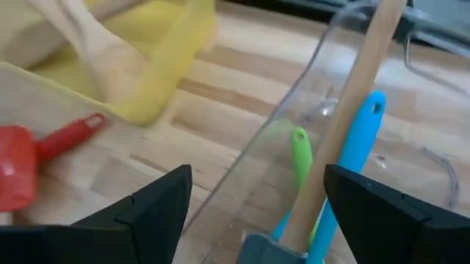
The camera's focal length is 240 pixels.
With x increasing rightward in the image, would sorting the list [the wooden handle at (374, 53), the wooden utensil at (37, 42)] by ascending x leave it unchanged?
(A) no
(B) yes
(A) no

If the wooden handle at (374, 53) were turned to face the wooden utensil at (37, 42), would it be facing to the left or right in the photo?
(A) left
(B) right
(A) left

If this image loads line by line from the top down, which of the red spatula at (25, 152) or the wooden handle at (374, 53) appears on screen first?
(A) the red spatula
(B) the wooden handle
(B) the wooden handle

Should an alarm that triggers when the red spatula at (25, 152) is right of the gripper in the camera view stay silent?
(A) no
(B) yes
(B) yes

